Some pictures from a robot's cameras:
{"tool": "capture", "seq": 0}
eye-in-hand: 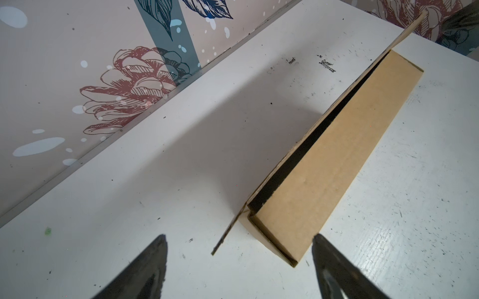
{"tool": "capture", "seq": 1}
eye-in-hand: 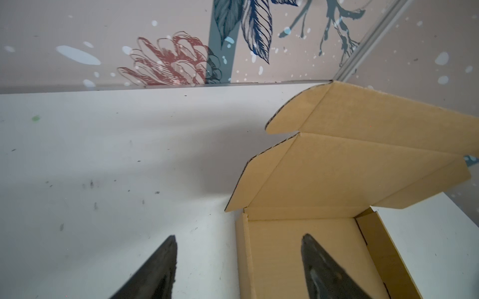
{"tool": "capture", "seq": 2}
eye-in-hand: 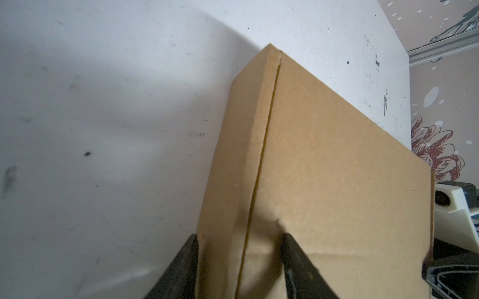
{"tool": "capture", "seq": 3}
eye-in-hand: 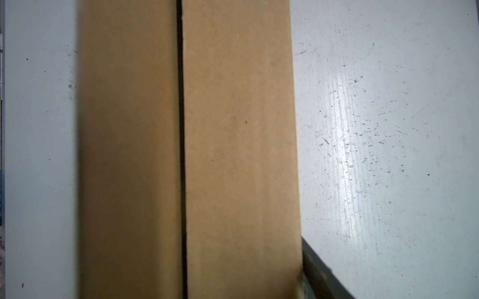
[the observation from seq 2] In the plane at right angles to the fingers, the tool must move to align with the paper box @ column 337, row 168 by 7.4 centimetres right and 1.8 centimetres up.
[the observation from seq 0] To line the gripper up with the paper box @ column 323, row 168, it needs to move 8.3 centimetres right.
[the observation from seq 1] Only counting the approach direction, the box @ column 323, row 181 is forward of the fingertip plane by 12.4 centimetres.
